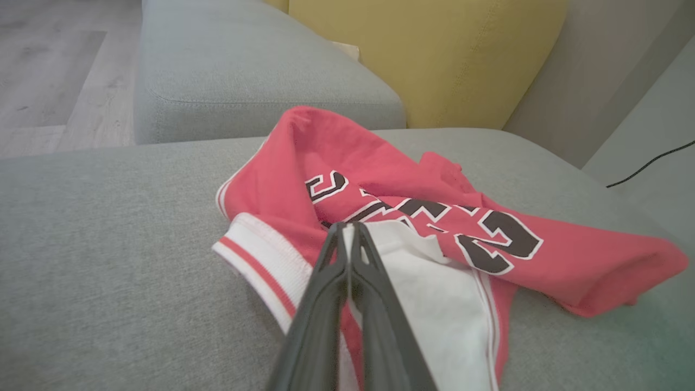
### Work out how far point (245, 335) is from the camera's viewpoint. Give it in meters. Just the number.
0.137

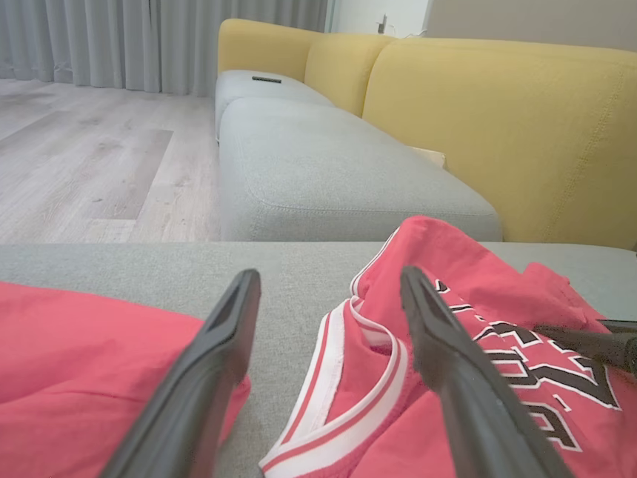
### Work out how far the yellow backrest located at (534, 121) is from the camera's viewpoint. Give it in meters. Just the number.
0.743

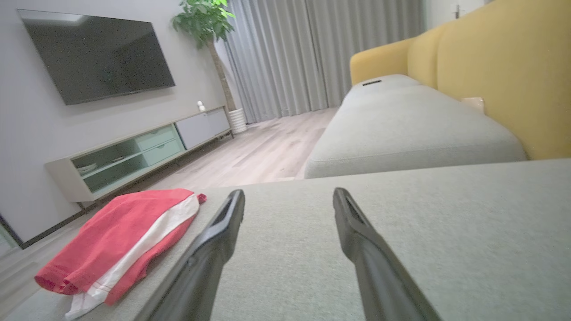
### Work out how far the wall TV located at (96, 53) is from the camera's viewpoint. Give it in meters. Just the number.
1.899

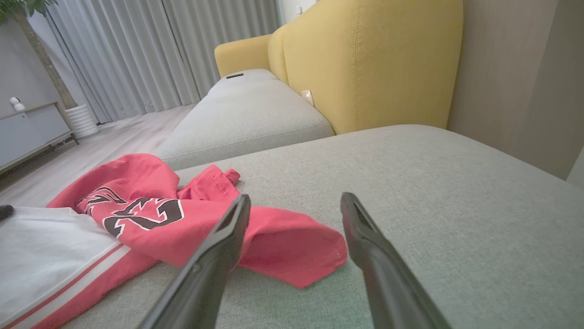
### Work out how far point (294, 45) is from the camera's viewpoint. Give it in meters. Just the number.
1.101

